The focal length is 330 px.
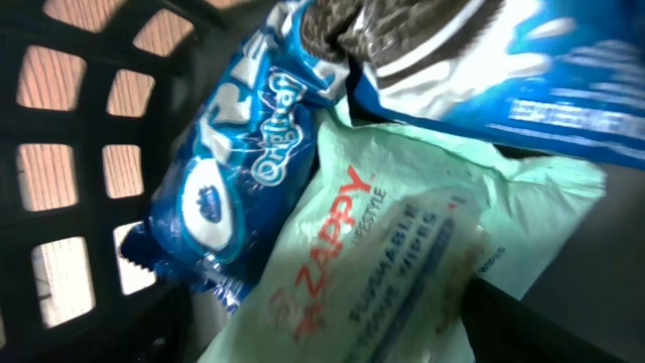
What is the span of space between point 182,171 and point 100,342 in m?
0.052

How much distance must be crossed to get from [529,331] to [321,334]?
0.045m

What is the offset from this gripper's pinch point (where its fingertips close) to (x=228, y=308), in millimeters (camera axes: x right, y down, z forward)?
(-37, 16, 32)

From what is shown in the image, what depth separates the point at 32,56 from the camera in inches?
3.38

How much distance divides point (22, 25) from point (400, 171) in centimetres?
10.0

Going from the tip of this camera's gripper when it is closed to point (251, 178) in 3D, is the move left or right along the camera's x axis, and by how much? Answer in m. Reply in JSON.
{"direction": "left", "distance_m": 0.018}

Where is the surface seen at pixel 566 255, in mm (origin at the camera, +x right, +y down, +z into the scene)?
(69, 21, 93)

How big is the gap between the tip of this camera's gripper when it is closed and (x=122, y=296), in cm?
7.4

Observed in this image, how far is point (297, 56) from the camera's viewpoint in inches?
2.83

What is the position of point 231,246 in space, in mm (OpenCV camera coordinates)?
(-28, 19, 98)

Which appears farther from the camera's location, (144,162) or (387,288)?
(144,162)

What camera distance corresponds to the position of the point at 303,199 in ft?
0.280

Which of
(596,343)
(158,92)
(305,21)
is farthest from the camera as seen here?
(158,92)

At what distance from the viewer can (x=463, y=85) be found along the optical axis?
0.198 feet

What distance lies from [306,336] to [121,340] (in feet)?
0.132

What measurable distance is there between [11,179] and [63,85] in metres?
0.030

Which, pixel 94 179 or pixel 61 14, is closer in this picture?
pixel 61 14

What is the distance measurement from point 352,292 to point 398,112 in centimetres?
4.3

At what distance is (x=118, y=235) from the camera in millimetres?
115

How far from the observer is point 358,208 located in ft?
0.257

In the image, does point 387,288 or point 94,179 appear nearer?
point 387,288

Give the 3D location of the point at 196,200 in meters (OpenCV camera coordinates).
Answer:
(-0.039, 0.005, 0.099)

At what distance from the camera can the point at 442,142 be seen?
0.080 m

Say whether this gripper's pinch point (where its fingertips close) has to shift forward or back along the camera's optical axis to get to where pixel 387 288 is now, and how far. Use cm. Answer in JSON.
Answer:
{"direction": "back", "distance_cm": 1.7}

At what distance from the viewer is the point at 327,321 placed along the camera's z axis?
0.079m

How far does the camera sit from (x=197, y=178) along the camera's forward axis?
97 millimetres

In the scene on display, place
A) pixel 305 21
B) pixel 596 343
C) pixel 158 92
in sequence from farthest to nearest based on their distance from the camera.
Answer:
pixel 158 92 → pixel 596 343 → pixel 305 21
